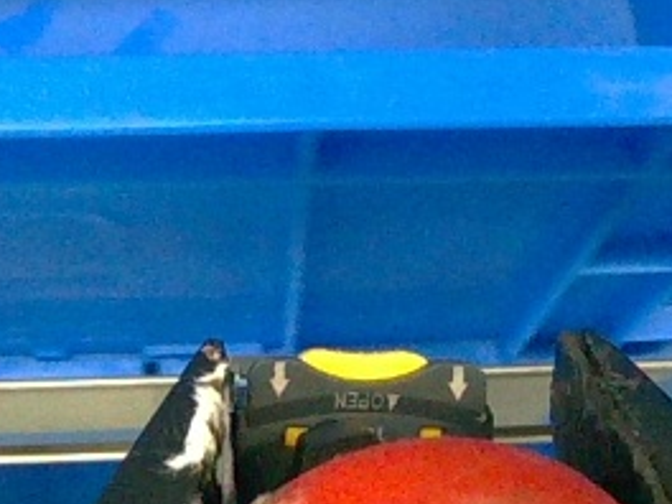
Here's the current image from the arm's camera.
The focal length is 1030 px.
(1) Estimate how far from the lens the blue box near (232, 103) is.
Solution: It's roughly 161mm from the lens.
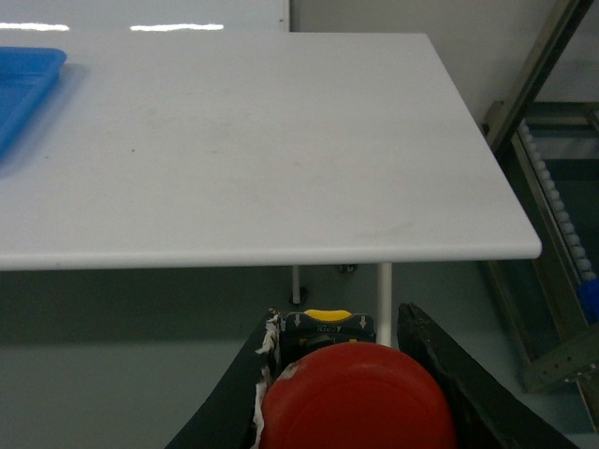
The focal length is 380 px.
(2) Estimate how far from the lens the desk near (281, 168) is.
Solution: It's roughly 466mm from the lens.
